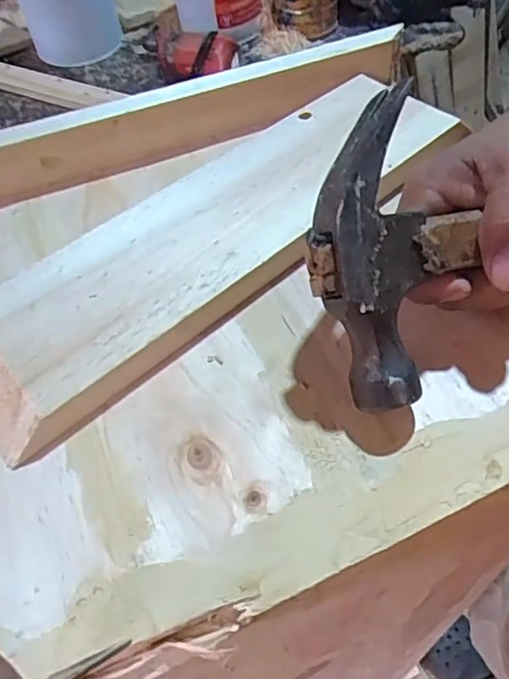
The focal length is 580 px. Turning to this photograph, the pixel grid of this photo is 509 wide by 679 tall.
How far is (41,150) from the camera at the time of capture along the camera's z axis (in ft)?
1.143

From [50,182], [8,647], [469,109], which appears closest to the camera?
[8,647]

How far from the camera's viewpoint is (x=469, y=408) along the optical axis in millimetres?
258

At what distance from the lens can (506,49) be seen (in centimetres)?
205.5

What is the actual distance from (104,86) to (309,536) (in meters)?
1.126

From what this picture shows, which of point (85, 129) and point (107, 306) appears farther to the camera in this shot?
point (85, 129)

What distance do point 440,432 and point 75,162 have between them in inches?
10.49

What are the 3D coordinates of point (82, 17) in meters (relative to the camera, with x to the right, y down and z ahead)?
(-0.340, -0.637, 1.132)

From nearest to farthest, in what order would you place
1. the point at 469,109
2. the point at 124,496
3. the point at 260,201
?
the point at 124,496 → the point at 260,201 → the point at 469,109

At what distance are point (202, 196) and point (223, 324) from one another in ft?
0.262

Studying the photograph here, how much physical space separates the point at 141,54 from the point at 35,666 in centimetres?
124.0

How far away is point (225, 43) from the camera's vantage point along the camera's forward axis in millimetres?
1034

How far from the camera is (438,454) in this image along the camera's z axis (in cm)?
24.7

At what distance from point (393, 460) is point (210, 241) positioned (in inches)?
5.56

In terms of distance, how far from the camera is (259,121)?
39.4 centimetres

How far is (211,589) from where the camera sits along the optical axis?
0.222 metres

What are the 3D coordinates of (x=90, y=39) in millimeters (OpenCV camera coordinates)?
(-338, -622, 1187)

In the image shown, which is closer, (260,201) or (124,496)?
(124,496)

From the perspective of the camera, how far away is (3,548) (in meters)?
0.237

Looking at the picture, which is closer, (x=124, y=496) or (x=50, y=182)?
(x=124, y=496)

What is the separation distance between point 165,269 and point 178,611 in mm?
153

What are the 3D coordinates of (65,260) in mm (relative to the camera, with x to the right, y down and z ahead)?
(-96, -41, 300)

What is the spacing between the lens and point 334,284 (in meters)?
0.229
